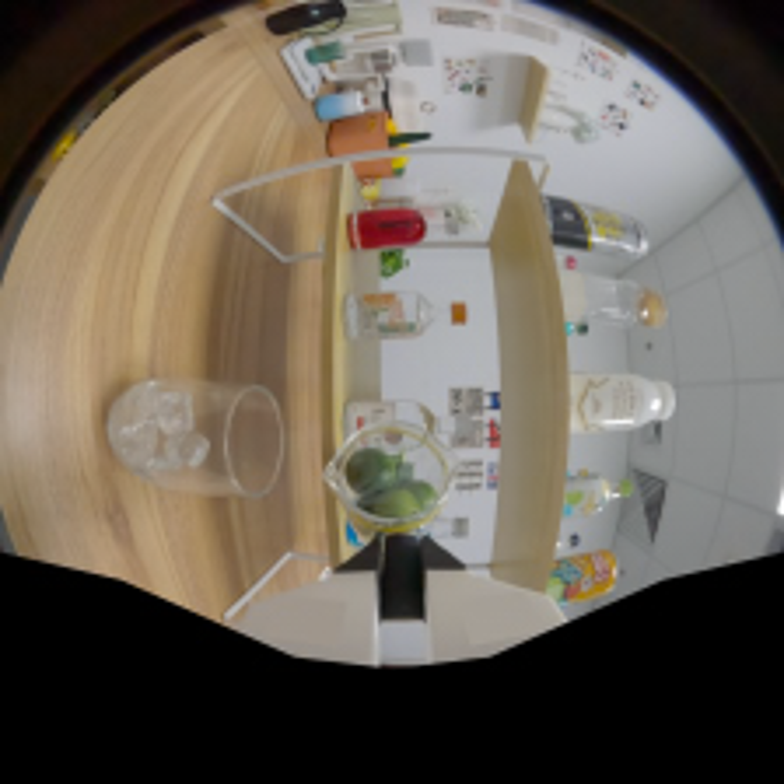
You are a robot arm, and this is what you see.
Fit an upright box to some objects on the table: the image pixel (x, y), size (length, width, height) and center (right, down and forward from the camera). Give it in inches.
1. clear glass cup: [211, 439]; [2.6, 2.5, 5.4]; [-5.5, 1.1, 6.2] in

